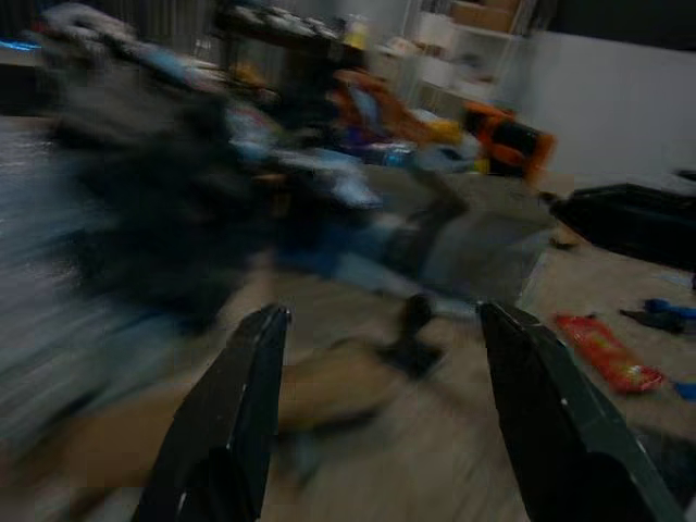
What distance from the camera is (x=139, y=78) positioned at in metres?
0.40

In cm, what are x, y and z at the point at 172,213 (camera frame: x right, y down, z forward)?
(-10.2, -2.6, 24.9)

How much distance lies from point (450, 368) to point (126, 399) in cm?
17.4

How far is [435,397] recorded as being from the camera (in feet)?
0.80

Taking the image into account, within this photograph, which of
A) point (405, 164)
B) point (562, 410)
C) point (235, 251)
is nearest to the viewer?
point (562, 410)

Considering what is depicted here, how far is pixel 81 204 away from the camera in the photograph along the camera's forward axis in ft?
0.71

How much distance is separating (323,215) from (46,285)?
0.654 ft

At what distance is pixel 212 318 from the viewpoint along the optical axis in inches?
10.04

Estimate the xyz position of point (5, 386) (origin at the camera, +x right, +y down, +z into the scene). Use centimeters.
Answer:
(-13.7, 5.0, 17.4)

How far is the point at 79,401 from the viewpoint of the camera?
0.19 meters

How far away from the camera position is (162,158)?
0.24 meters

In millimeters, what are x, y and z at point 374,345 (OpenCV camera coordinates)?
(13, 53, 273)

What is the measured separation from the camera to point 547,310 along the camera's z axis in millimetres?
347

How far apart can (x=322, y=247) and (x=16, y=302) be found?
208 mm

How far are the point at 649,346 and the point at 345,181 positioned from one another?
256 mm

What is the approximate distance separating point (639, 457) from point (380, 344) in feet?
0.70

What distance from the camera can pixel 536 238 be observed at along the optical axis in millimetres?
305

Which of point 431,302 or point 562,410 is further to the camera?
point 431,302

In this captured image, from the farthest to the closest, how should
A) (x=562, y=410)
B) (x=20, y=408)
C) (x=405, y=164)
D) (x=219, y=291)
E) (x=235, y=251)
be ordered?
(x=405, y=164), (x=235, y=251), (x=219, y=291), (x=20, y=408), (x=562, y=410)

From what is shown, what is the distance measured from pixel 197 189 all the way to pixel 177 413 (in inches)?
9.38

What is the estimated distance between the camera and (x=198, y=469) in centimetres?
6.3

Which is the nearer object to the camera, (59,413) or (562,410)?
(562,410)

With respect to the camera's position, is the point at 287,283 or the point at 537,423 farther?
the point at 287,283
